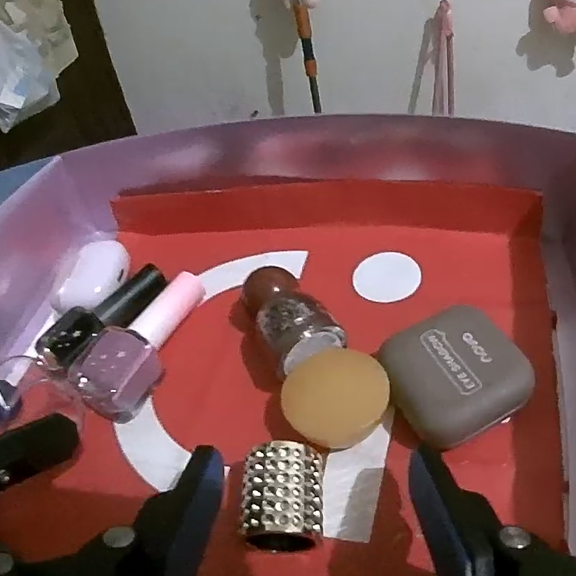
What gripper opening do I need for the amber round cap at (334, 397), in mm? It measures about 38 millimeters.
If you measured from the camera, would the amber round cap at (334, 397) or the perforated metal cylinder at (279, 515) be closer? The perforated metal cylinder, I think.
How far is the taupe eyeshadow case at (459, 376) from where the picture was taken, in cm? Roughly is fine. Estimated at 14 centimeters.
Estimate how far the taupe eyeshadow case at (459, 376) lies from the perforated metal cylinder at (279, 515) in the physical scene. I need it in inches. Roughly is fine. It comes to 3 inches.
